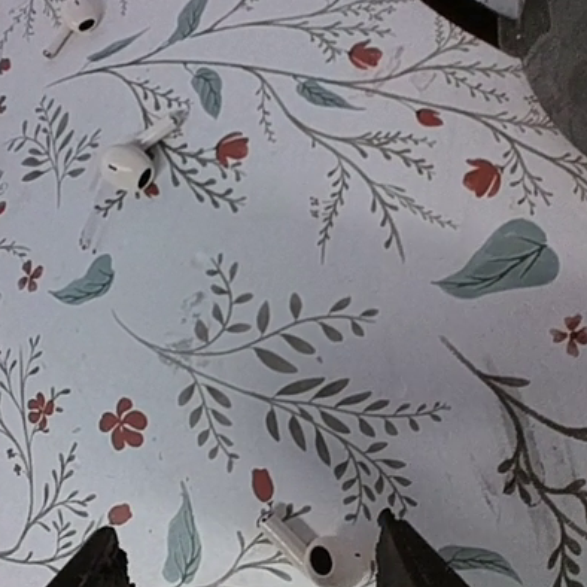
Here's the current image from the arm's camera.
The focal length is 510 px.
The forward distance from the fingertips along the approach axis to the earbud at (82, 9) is 167mm.
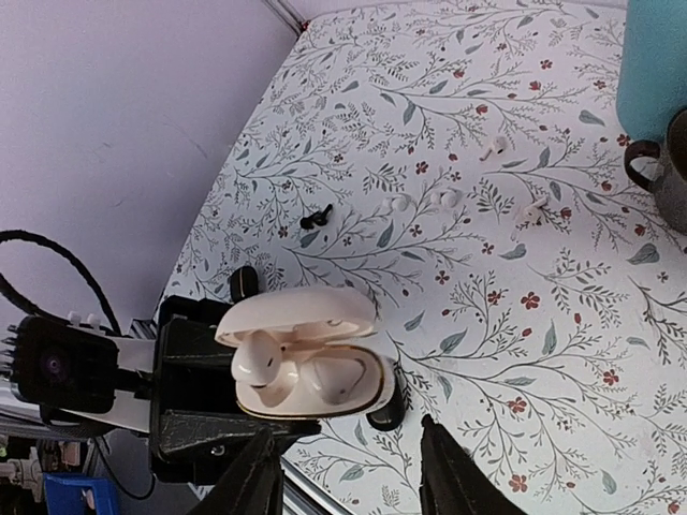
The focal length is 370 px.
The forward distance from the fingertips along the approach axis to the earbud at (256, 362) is 17mm.
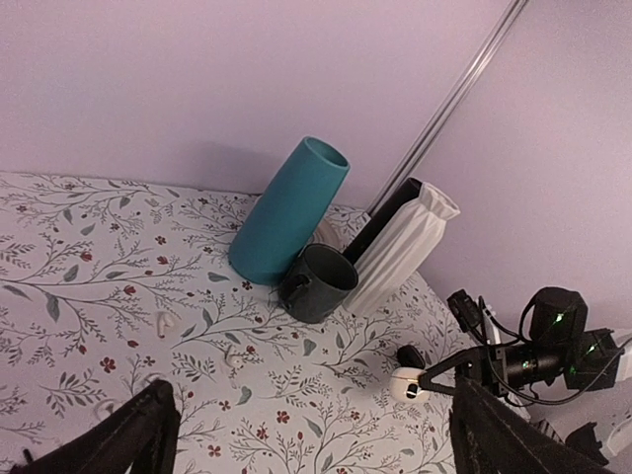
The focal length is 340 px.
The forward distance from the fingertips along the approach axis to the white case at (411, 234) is 365mm.
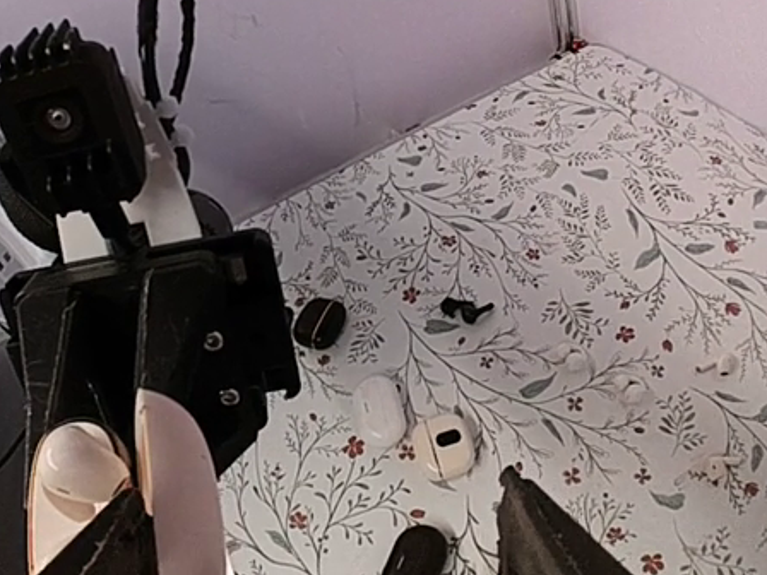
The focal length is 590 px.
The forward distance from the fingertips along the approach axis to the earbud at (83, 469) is 7mm.
